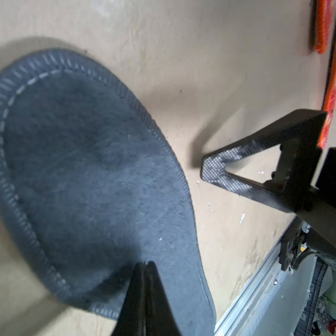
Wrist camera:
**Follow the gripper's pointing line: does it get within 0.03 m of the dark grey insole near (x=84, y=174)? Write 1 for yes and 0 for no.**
0

